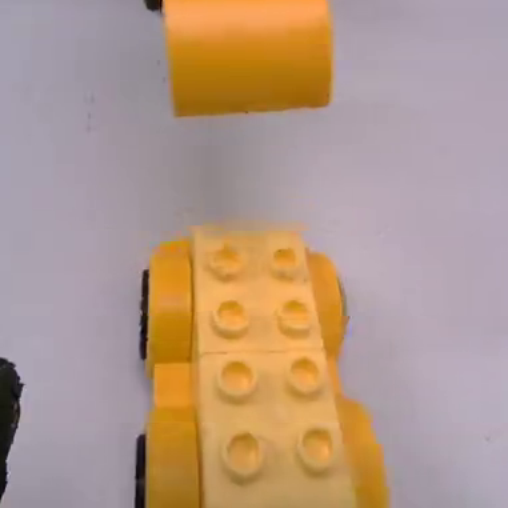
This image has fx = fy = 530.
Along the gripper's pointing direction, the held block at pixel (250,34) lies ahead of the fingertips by 2.8 cm.
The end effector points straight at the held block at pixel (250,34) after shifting 0.4 cm left and 5.7 cm up.
